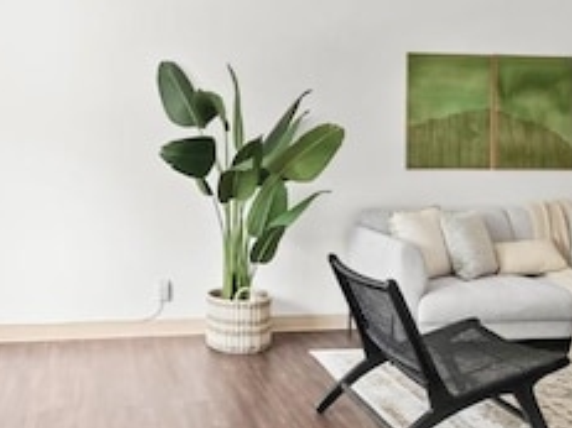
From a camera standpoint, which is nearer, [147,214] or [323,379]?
[323,379]

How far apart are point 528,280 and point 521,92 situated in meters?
1.48

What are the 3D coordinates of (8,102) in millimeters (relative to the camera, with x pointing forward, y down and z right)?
(4197, -701, -1752)

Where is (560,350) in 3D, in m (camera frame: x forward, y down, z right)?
(4.28, 0.79, 1.58)

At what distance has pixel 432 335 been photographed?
3.16m

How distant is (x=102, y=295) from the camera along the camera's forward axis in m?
4.40

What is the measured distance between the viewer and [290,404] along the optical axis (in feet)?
10.9

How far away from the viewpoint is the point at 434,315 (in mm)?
3986

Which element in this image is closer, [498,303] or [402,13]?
[498,303]

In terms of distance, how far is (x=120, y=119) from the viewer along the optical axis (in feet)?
14.3

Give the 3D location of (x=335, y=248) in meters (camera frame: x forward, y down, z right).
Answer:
(4.79, 0.23, 0.31)

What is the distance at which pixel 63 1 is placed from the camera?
13.9 feet

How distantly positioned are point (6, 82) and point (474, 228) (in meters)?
3.04

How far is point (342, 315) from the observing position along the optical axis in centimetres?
481

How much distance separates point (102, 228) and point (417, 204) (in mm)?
2145

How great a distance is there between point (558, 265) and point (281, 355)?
182cm

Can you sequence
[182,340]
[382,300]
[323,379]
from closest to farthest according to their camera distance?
[382,300] → [323,379] → [182,340]

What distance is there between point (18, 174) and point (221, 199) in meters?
1.34

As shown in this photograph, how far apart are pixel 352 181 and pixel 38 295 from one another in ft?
7.22

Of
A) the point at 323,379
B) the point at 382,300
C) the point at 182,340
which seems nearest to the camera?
the point at 382,300

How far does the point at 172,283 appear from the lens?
14.8ft

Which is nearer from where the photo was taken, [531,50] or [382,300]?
[382,300]

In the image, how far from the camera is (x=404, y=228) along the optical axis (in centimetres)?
434
